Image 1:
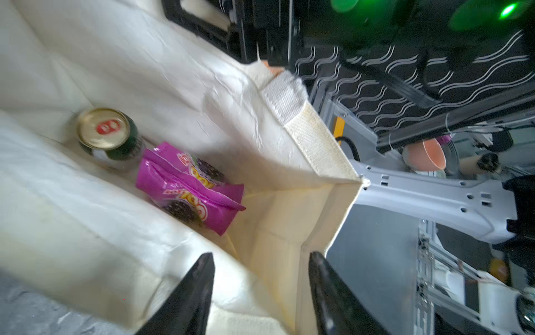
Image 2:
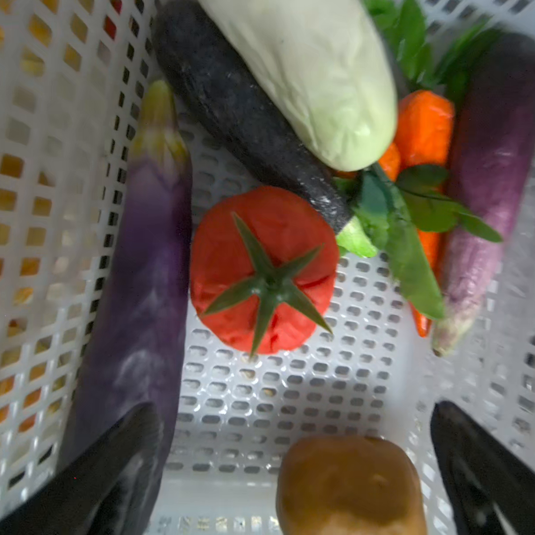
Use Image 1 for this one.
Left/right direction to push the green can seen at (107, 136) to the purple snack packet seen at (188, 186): right.
